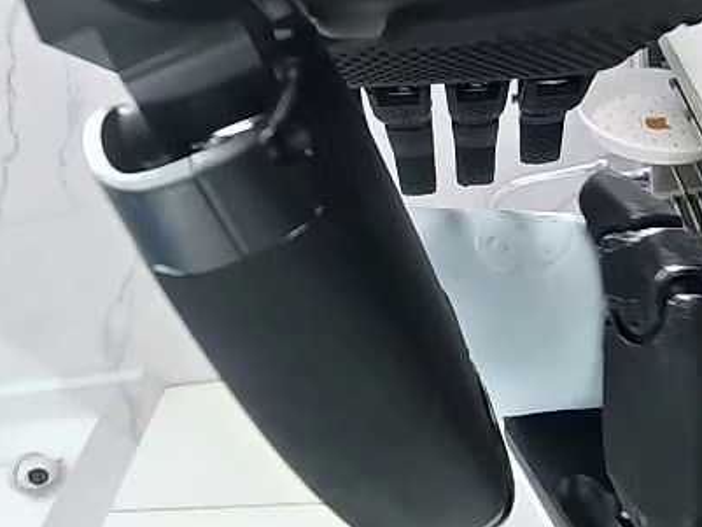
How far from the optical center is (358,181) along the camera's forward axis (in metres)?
0.067

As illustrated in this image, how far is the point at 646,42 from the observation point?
62 millimetres

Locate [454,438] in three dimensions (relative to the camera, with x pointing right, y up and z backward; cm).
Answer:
(1.7, -2.8, -8.4)

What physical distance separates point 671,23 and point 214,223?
0.058 metres

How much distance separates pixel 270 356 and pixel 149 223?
0.072 ft

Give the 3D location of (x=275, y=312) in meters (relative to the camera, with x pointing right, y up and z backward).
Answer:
(-0.009, -0.006, -0.068)

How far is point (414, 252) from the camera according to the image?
3.00 inches

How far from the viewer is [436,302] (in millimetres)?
79

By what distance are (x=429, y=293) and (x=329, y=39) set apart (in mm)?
37

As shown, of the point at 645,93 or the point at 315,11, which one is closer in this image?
the point at 315,11

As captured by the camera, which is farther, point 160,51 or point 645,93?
point 645,93

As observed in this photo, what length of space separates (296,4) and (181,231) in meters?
0.029

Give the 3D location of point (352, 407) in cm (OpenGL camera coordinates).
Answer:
(0.0, -2.0, -7.6)

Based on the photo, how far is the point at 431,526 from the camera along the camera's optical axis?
0.300 feet

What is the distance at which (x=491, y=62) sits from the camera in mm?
71

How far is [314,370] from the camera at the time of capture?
72 millimetres

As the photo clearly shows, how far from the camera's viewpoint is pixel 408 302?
0.073 metres

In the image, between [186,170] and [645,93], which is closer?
[186,170]

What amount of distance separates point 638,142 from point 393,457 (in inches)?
21.28

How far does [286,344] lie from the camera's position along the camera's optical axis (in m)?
0.070

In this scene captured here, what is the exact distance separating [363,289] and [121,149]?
0.033m
